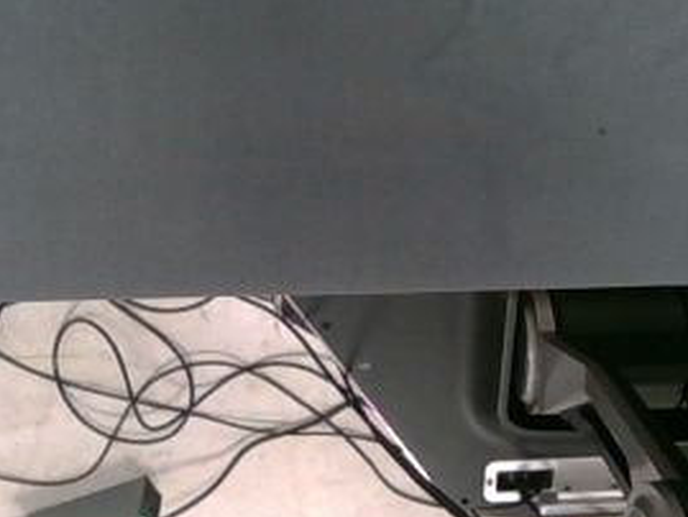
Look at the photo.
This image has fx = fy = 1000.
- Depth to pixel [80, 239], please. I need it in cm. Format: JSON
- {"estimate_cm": 23.6}
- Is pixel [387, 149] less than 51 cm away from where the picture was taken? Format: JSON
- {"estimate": true}
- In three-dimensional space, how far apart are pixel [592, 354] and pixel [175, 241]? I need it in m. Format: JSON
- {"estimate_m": 0.620}
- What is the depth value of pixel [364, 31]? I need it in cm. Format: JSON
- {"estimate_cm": 21.4}
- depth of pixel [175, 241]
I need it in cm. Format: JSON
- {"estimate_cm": 23.7}
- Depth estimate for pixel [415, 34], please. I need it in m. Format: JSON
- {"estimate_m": 0.215}
